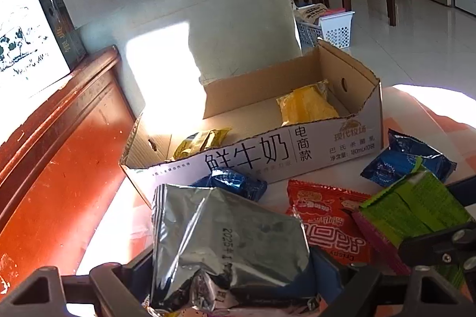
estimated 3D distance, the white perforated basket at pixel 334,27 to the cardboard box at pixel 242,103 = 120.0 centimeters
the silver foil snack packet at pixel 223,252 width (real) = 7.2 centimeters
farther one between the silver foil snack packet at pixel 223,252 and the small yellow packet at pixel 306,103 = the small yellow packet
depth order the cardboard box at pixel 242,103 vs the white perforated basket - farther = the white perforated basket
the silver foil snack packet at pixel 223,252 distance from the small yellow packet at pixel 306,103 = 26.6 centimeters
